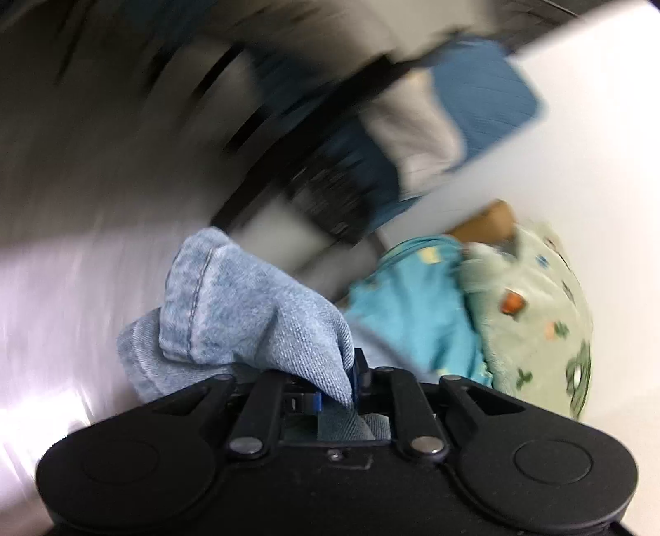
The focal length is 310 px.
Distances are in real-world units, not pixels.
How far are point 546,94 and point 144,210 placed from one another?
4.066ft

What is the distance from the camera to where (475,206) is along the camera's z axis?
972mm

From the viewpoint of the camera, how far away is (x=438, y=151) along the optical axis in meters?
0.58

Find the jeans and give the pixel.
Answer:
(247, 313)

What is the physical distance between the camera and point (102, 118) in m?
0.51

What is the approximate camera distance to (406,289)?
411mm

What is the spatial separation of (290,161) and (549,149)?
87.6 cm

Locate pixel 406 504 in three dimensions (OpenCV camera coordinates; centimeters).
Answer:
(1.2, 3.9, 4.4)

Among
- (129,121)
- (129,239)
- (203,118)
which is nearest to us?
(129,239)

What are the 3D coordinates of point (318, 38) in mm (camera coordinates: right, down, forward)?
(-42, -537, 515)

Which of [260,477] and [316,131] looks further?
[316,131]

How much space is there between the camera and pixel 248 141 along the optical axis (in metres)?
0.88

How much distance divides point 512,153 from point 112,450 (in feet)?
3.73

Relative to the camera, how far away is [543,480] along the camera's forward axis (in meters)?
0.04

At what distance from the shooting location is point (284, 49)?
578mm

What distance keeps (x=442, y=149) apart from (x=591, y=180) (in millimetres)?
664

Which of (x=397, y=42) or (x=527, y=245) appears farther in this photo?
(x=527, y=245)

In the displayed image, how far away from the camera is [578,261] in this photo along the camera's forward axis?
2.725ft
